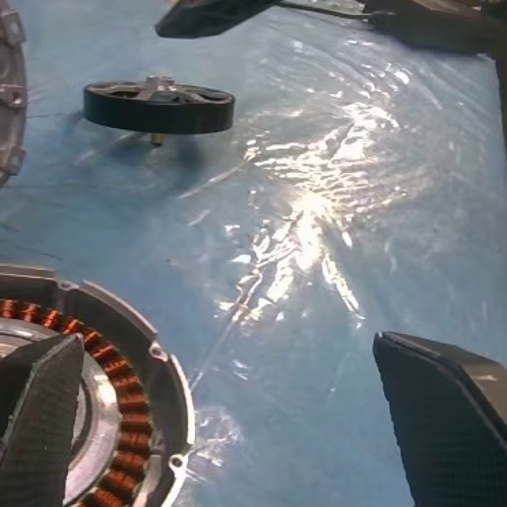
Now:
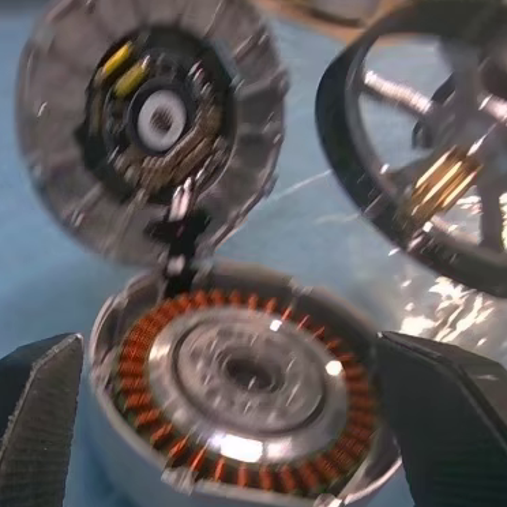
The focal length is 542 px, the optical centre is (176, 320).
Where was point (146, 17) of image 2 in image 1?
out of view
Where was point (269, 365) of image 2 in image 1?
hidden
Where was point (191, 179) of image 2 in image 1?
out of view
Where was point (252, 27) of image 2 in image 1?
out of view
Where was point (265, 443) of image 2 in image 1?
hidden
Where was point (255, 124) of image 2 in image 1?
out of view
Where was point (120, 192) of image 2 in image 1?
out of view
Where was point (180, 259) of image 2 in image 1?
out of view
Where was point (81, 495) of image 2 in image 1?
out of view
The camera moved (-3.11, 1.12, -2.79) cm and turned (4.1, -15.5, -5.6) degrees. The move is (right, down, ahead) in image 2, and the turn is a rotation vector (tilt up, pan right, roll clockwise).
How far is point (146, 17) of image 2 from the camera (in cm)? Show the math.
In image 1: out of view, so can't triangulate
Depth by eye ≈ 15.1 cm
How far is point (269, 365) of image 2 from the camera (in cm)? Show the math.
In image 1: hidden, so can't triangulate
Depth by eye ≈ 15.9 cm
